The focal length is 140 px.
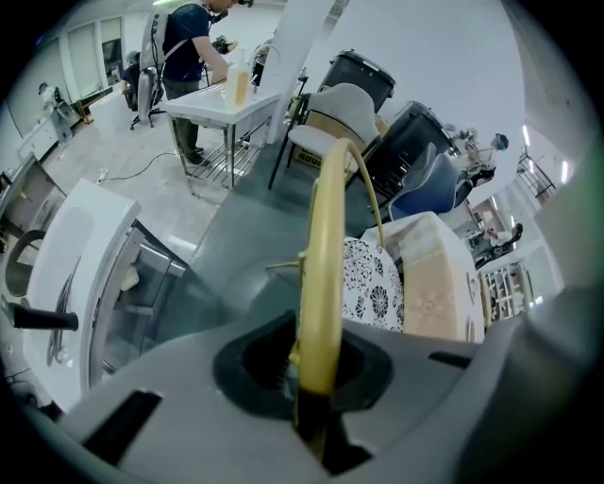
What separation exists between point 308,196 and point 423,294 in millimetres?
937

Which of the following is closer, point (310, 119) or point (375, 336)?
point (375, 336)

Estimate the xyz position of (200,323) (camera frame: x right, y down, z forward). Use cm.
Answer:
(-45.5, 37.7, 52.3)

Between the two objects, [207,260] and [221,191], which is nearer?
[207,260]

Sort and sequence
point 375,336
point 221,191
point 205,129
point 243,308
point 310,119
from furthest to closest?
point 205,129 → point 221,191 → point 310,119 → point 243,308 → point 375,336

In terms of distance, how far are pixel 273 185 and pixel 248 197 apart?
0.702 feet

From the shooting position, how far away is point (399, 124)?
3.349 feet

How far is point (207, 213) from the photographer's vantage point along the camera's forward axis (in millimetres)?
1002

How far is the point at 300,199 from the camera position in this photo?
1.02 m

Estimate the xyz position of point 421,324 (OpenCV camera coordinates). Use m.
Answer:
(0.378, 0.257, 0.323)

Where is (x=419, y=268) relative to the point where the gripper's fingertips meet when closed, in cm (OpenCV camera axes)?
(39.6, 3.8, 28.2)

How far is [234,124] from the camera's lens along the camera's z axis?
526 millimetres

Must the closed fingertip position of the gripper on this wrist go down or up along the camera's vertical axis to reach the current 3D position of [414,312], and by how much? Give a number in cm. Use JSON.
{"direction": "down", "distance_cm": 17.9}

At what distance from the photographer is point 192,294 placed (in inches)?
22.34

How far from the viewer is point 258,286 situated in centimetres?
68.6

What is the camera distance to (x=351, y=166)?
0.72 m

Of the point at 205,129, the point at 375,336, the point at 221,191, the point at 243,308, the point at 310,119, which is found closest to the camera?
the point at 375,336

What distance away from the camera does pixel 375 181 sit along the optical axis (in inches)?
57.76

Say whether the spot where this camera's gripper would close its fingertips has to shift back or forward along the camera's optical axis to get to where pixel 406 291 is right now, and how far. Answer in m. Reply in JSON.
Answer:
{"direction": "forward", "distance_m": 0.318}

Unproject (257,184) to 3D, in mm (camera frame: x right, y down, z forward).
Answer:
(-305, -411, 962)

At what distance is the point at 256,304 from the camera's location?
25.45 inches

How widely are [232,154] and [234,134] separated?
0.383 ft

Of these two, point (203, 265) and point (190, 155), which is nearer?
point (203, 265)

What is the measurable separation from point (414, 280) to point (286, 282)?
1.922 ft

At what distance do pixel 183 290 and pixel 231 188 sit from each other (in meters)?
0.69

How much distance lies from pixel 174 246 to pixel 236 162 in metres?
0.86

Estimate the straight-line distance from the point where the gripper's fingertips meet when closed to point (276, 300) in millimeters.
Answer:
642
